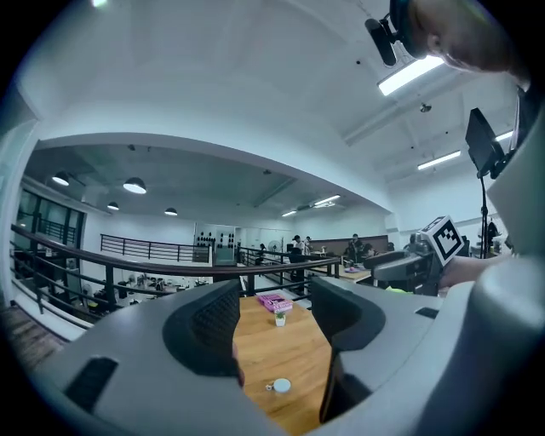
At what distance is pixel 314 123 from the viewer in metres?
2.05

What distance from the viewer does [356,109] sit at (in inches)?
71.68

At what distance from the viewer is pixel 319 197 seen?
570.9 centimetres

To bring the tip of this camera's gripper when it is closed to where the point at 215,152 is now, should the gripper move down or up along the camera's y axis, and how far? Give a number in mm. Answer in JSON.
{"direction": "up", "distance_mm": 735}

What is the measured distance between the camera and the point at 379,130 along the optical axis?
2.04 metres

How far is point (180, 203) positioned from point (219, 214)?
1.84 meters

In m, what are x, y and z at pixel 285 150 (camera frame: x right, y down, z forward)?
(0.151, -0.848, 1.529)

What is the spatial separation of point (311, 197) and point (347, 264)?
159.15 inches

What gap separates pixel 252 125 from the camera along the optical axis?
136.3 cm

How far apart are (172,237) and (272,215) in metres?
4.90

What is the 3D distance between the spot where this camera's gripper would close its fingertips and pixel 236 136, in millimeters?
1500

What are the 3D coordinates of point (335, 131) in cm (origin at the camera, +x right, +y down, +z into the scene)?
(138.8, -191.0, 240.9)

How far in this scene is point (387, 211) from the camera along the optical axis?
3315 millimetres

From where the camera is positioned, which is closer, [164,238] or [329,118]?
[329,118]

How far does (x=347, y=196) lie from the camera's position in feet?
7.68

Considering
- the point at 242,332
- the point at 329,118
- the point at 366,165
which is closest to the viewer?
the point at 242,332

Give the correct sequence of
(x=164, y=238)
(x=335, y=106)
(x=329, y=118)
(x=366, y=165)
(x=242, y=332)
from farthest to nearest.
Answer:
(x=164, y=238), (x=366, y=165), (x=329, y=118), (x=335, y=106), (x=242, y=332)

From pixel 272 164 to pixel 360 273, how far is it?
1994 mm

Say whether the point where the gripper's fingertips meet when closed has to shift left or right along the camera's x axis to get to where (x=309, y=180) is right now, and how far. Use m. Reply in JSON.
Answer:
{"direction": "right", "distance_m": 0.520}

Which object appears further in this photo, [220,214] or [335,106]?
[220,214]

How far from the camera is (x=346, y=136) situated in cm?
240.2

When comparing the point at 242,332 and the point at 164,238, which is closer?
the point at 242,332

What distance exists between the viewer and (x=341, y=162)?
2.21 metres

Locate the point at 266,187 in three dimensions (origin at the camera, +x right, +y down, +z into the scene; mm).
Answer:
(-301, -1141, 4963)

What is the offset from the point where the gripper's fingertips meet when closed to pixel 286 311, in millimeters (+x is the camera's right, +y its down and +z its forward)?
(77, 581, 638)

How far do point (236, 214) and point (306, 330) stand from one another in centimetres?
598.5

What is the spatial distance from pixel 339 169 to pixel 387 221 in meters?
3.32
